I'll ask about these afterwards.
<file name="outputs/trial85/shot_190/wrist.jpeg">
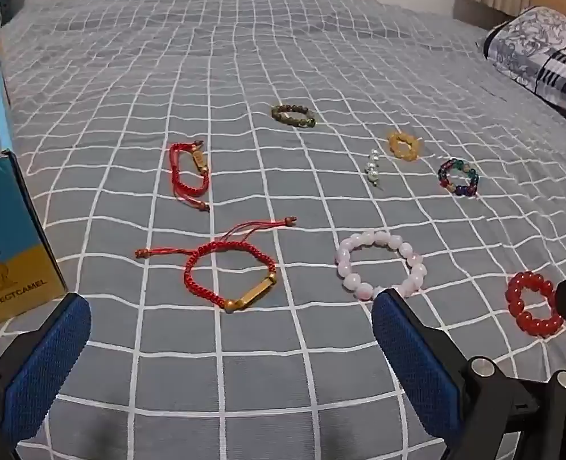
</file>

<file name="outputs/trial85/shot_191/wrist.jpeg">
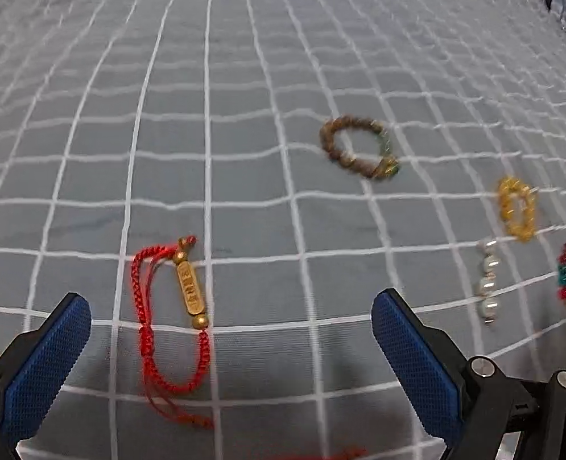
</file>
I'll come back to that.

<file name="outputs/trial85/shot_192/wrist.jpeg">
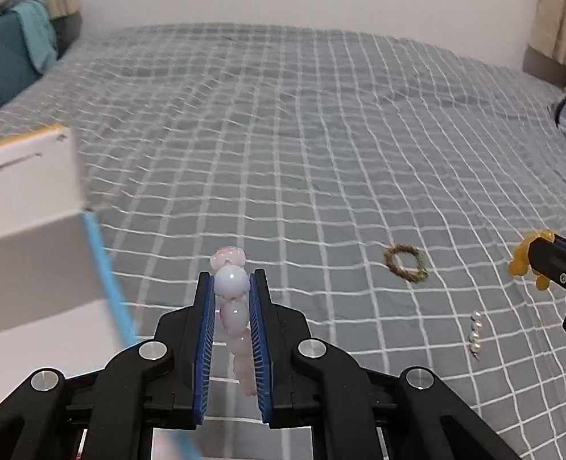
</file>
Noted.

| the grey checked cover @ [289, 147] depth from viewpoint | 61.5 cm |
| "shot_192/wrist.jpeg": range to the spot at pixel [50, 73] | 80.8 cm |
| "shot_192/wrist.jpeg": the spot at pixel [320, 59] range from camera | 90.7 cm |
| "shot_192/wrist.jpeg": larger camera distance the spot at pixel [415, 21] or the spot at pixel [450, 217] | the spot at pixel [415, 21] |
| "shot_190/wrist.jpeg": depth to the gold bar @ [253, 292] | 22.5 cm |
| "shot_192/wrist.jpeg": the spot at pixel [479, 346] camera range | 32.5 cm |
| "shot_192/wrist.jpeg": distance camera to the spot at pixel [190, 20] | 99.5 cm |
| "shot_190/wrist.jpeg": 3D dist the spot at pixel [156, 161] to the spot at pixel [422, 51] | 86.4 cm |
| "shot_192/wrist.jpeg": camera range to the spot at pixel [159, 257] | 38.2 cm |
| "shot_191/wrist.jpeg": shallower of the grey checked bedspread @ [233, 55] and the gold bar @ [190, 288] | the gold bar |
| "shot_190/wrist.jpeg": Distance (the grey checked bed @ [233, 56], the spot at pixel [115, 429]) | 65.5 cm |
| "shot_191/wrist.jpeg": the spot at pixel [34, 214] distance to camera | 17.3 cm |
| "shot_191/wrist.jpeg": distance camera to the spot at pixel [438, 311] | 18.1 cm |
